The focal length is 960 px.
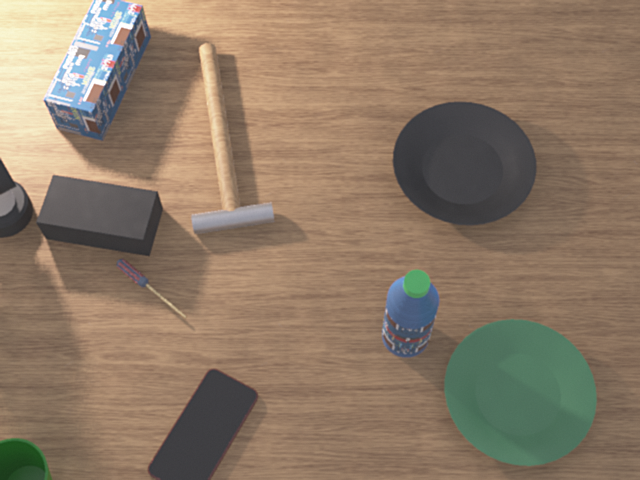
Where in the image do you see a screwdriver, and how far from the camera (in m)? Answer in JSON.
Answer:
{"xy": [142, 281], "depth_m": 1.274}

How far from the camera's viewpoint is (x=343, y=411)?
1.210m

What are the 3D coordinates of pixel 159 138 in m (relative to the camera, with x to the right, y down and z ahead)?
(-0.231, -0.146, 1.388)

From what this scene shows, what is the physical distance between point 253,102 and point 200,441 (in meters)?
0.507

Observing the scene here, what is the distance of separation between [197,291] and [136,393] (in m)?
0.157

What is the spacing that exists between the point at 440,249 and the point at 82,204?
485 millimetres

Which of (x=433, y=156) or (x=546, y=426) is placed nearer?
(x=546, y=426)

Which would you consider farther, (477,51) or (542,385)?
(477,51)

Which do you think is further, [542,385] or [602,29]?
[602,29]

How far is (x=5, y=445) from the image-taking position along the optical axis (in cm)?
112.5

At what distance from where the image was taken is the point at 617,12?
4.868 feet

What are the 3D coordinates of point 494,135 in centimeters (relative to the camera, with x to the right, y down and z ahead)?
(24.9, -14.9, 137.6)

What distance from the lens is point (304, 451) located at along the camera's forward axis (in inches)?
46.79

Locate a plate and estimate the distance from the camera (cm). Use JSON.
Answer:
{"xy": [520, 392], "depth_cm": 121.6}

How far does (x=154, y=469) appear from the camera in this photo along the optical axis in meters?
1.171

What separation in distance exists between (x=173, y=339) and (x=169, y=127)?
32.7 centimetres

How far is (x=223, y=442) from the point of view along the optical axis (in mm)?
1185

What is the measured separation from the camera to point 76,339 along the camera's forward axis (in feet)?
4.114

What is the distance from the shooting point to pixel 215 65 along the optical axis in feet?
4.645
